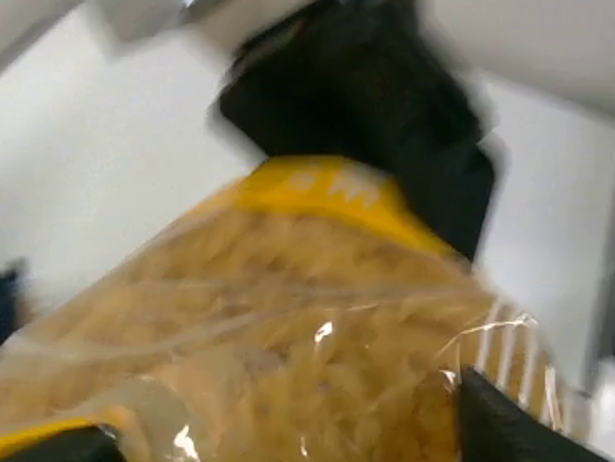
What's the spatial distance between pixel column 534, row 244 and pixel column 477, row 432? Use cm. ~61.6 cm
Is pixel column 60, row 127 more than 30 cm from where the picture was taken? yes
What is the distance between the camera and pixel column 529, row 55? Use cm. It's about 84.8 cm away.
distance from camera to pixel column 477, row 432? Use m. Pixel column 477, row 432 sits about 0.113 m away.
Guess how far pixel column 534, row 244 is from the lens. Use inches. Looks like 27.2 in.
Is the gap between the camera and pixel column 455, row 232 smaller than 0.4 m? yes
